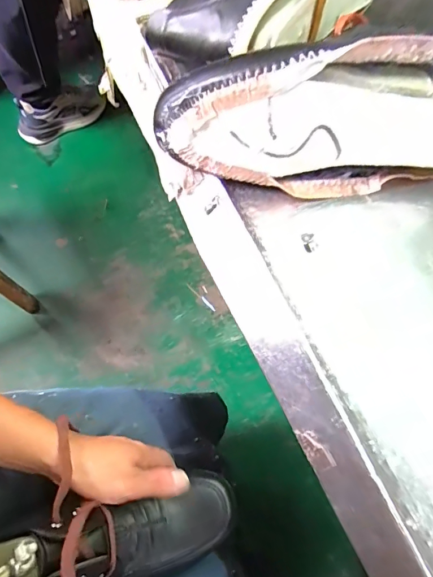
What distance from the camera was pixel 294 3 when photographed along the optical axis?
0.359 m

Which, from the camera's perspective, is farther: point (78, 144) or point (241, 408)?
point (78, 144)

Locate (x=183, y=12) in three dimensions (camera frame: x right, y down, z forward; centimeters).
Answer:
(-3.3, -22.6, 38.1)

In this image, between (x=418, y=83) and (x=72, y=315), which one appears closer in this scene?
(x=418, y=83)

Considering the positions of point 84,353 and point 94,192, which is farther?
point 94,192

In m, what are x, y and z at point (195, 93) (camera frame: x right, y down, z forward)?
(-0.019, -0.133, 0.313)

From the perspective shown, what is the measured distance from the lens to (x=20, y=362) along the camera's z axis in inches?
35.24

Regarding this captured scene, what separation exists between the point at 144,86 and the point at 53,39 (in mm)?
595

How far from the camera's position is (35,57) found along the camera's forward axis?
0.899 m

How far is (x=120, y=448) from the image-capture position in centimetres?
35.2

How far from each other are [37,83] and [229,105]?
871 mm

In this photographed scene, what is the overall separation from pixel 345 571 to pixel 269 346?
2.335 feet

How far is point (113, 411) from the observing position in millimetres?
433

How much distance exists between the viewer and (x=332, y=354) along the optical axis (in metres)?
0.324

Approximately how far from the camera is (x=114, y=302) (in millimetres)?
983

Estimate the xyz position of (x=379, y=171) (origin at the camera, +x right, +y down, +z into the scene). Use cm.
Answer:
(12.6, -9.1, 38.6)

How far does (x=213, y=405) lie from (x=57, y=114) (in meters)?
0.892

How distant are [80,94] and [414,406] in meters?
1.139

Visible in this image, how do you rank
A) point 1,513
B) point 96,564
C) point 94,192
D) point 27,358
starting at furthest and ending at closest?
point 94,192 > point 27,358 > point 1,513 > point 96,564

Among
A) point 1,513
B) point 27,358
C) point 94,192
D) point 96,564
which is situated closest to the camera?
point 96,564

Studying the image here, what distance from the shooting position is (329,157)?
1.163 ft

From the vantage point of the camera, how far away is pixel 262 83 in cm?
30.5

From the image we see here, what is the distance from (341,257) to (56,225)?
36.03 inches
